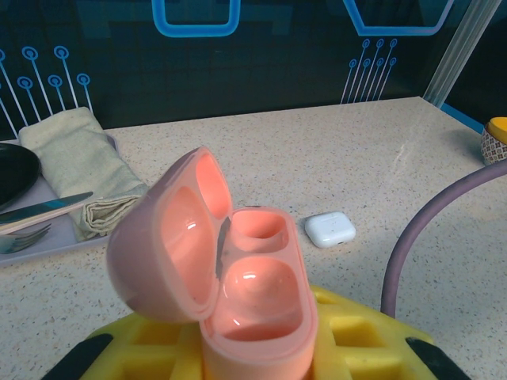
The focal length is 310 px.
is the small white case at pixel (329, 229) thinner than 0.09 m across Yes
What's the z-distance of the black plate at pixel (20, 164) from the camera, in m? Roughly 0.399 m
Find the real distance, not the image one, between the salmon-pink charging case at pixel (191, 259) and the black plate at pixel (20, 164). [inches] Roughly 17.7 in
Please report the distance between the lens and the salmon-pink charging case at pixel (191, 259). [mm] Roughly 62 mm
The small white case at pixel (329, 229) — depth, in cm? Roughly 37.3 cm
